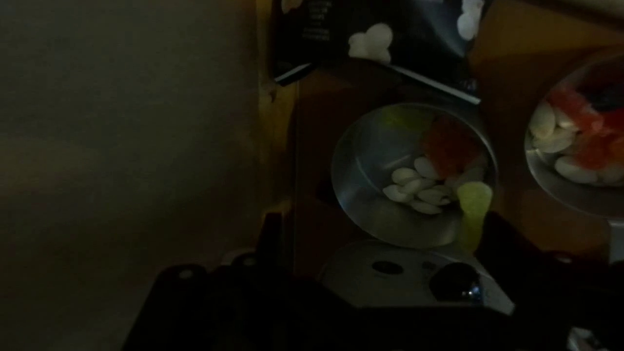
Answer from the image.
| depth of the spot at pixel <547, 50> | 17.2 centimetres. |
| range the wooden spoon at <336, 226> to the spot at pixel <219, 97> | Not in this picture. |
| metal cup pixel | <362, 195> |
